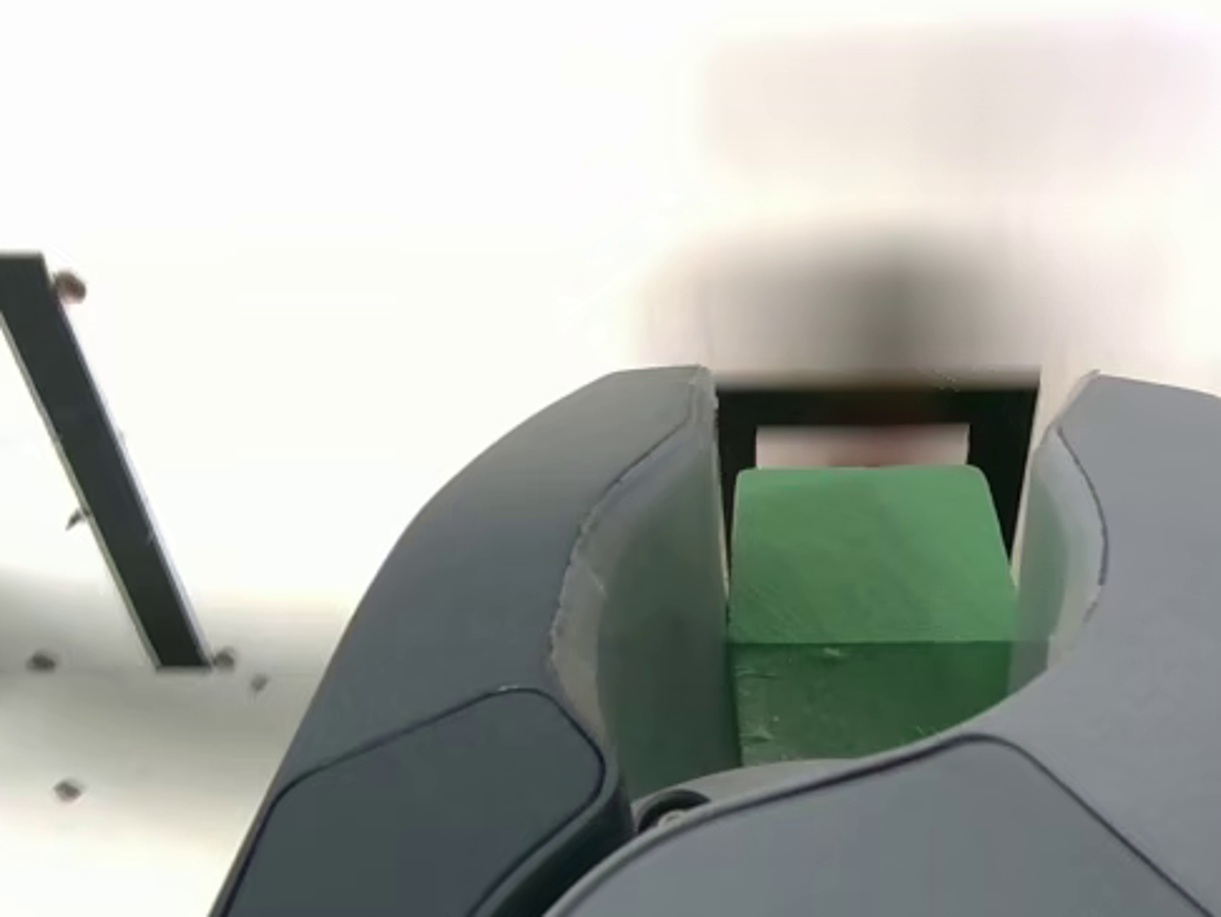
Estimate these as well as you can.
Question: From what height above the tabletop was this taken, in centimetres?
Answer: 24.6 centimetres

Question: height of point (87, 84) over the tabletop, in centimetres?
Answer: 0.0 centimetres

